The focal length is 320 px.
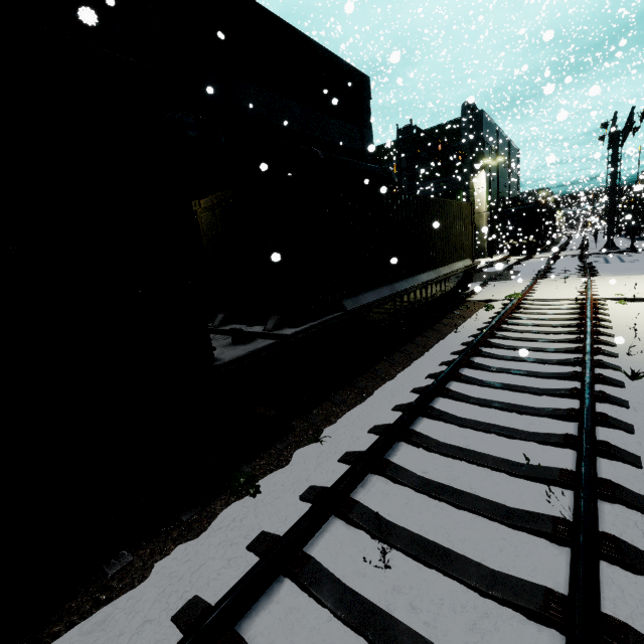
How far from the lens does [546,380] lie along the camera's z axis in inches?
230

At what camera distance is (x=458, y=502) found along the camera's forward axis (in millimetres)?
3336

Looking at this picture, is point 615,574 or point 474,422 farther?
point 474,422

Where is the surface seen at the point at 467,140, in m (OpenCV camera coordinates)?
(14.86, -18.56, 32.91)

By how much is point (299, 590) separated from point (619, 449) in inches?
153

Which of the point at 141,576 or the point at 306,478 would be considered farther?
the point at 306,478

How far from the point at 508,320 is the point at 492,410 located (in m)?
6.07

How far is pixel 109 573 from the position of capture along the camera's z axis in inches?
124

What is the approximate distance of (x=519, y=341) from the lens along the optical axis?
26.5 feet

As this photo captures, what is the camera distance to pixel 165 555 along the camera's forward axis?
3328mm

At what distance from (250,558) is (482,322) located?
9541 millimetres

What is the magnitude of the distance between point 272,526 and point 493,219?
45.4m

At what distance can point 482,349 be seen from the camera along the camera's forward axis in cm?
780

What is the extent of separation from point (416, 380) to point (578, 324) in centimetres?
534

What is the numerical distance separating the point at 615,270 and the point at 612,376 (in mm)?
17688

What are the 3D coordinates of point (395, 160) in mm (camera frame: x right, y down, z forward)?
(9022, -19702, 39281)

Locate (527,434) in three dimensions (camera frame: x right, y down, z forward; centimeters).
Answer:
(276, 150, 432)

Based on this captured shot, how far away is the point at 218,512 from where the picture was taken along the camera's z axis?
3.82m

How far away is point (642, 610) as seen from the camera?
7.42 ft

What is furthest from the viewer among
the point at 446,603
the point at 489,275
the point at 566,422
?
the point at 489,275

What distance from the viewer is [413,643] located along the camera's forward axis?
2.21 m

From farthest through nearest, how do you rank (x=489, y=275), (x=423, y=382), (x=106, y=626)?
(x=489, y=275), (x=423, y=382), (x=106, y=626)
